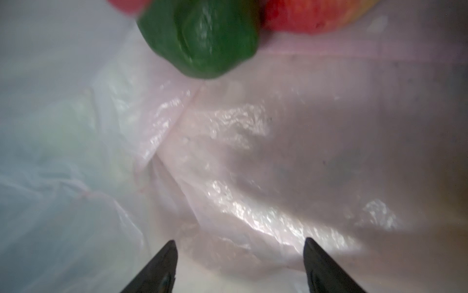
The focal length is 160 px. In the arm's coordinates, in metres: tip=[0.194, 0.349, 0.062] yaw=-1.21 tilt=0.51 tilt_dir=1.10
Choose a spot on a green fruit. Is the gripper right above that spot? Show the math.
Green fruit: pixel (184, 34)
Going straight down, the gripper lands at: (256, 210)
Offset right in the image ≈ -0.029 m
Offset up in the image ≈ 0.110 m
Image right, in the arm's axes = (cos(yaw), sin(yaw)) = (cos(-1.21), sin(-1.21)) = (0.353, -0.936)
Image up, in the arm's axes = (-sin(yaw), cos(yaw)) = (0.936, 0.353)
Move = offset right * image right + offset up * image up = -0.029 * (0.353, -0.936) + 0.110 * (0.936, 0.353) = (0.093, 0.066) m
Target = tip + move = (0.194, 0.349) + (0.093, 0.066) = (0.287, 0.415) m
Length of the move = sqrt(0.093^2 + 0.066^2) = 0.114 m
Lined up (within 0.02 m)? 0.114 >= 0.02, so no
